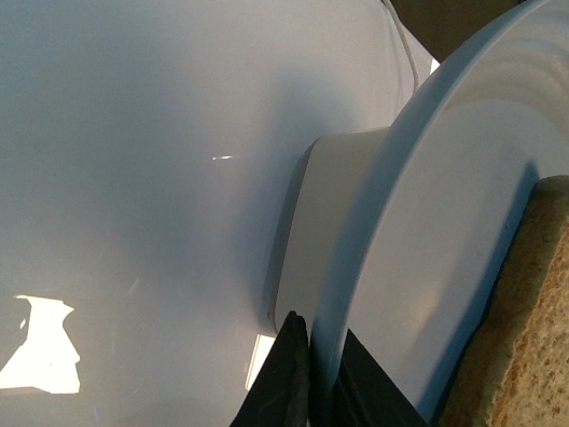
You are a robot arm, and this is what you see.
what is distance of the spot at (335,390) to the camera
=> 0.077 m.
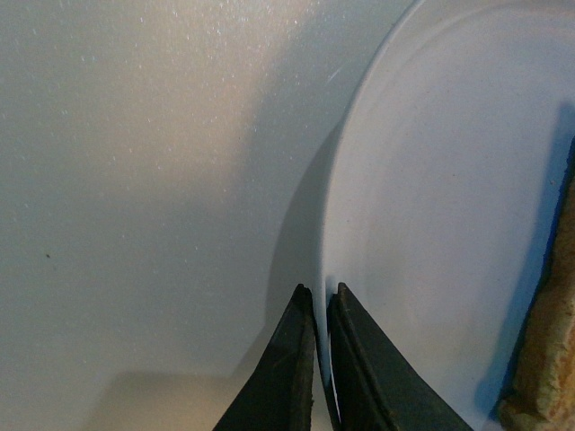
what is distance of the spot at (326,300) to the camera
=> 0.091 m.
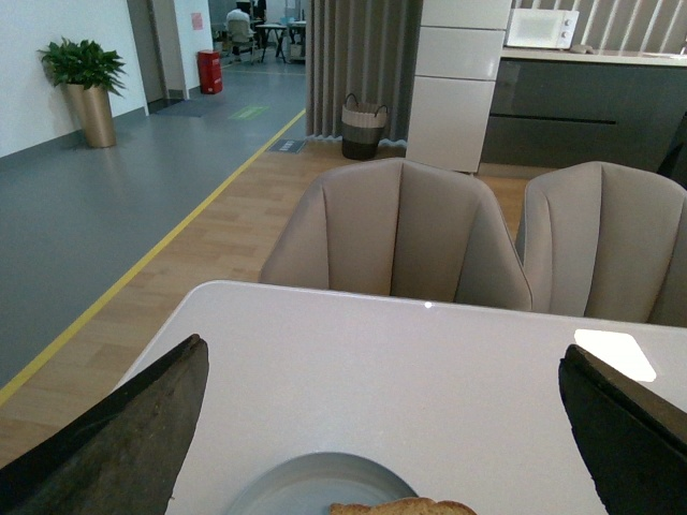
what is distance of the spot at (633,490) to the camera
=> 0.076 m.
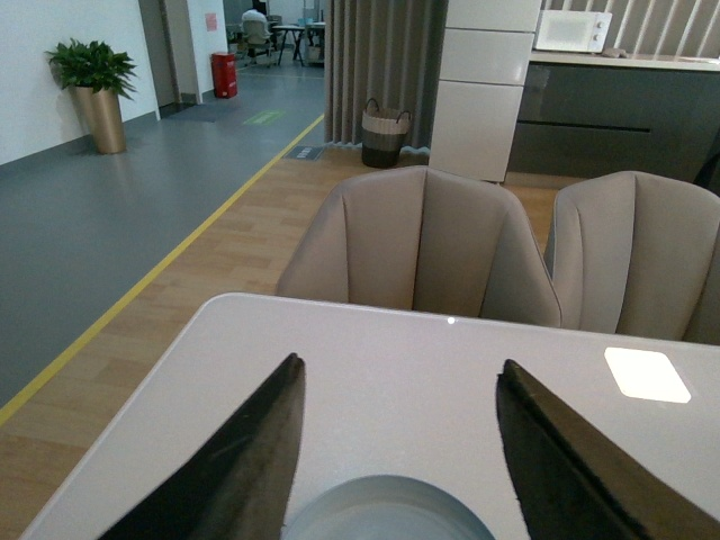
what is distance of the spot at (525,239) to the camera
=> 0.738 m.
